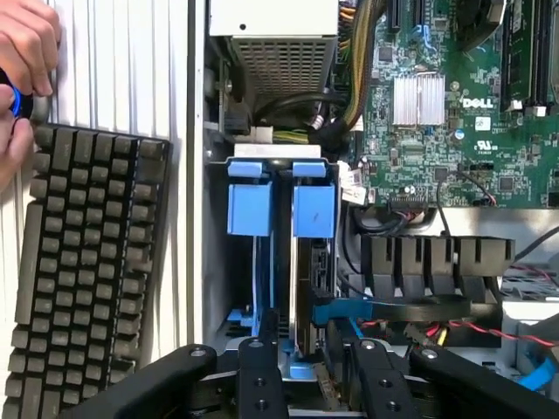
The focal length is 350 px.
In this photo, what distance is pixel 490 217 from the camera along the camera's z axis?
0.318m

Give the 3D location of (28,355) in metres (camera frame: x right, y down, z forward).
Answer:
(-0.239, 0.136, 0.325)

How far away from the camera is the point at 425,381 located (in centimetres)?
9.5

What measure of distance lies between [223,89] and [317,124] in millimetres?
139

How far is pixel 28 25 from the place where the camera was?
1.001 ft

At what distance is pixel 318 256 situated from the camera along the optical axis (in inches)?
7.28

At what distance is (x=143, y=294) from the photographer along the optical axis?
32.4 centimetres

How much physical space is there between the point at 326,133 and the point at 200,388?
0.625 ft

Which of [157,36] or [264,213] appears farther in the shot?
[157,36]

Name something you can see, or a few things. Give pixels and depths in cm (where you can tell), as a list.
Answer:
- black keyboard (83,271): 31.4 cm
- disk (307,271): 18.4 cm
- blue flat cable (349,309)

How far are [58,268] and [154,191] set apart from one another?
11.8 cm

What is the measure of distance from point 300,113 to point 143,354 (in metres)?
0.278

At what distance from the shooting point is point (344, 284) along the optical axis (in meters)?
0.231

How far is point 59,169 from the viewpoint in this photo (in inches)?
12.39

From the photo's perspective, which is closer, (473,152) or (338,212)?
(338,212)

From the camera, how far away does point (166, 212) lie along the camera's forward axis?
336mm

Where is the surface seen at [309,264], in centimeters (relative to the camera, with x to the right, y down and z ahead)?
(1.6, 2.8, 18.4)

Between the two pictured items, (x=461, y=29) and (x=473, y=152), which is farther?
(x=473, y=152)
